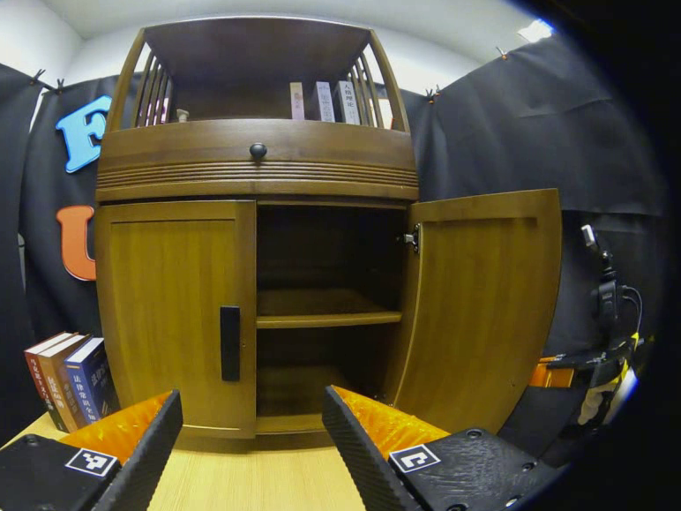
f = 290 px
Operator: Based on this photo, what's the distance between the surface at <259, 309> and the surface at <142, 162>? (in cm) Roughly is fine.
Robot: About 35 centimeters.
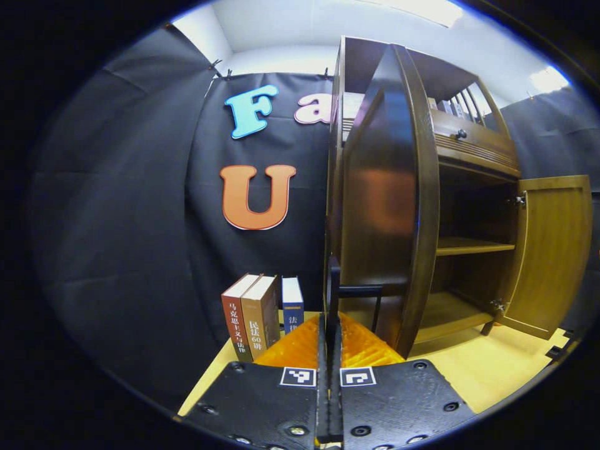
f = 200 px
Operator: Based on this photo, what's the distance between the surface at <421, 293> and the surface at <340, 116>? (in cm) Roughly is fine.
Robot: About 35 centimeters.
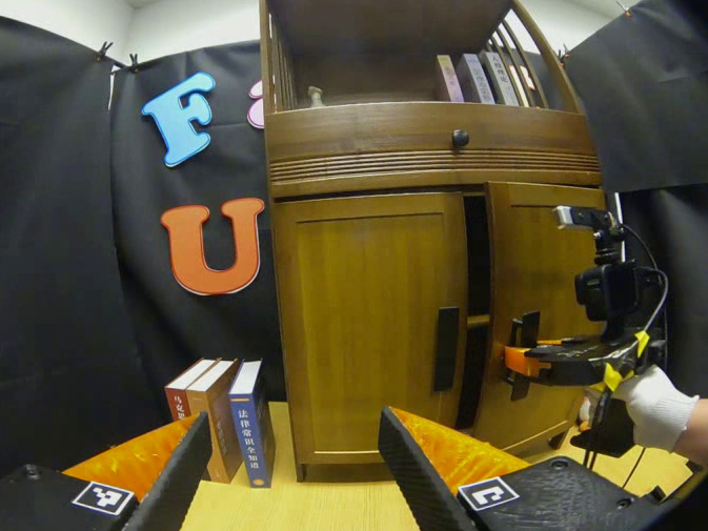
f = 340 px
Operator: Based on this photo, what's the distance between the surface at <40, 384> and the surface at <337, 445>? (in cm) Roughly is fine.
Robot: About 68 centimeters.
